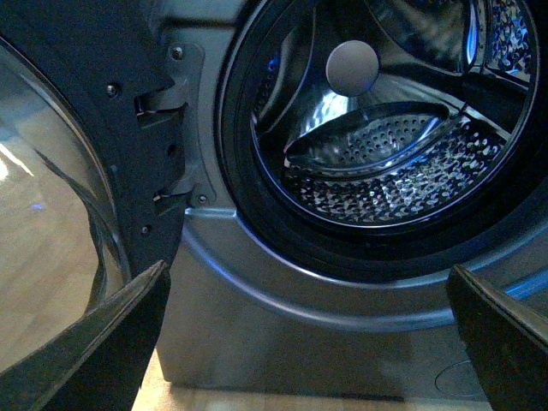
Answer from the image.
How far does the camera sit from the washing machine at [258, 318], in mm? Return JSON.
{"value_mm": 473}
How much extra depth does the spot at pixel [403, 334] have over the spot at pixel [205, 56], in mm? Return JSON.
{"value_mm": 179}
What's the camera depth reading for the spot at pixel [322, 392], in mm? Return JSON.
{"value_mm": 583}
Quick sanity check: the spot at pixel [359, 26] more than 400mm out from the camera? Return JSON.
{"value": true}
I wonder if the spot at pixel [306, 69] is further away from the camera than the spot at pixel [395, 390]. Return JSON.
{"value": true}
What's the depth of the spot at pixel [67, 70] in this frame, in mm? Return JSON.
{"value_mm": 202}
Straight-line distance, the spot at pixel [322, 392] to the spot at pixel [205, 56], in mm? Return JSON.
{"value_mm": 550}
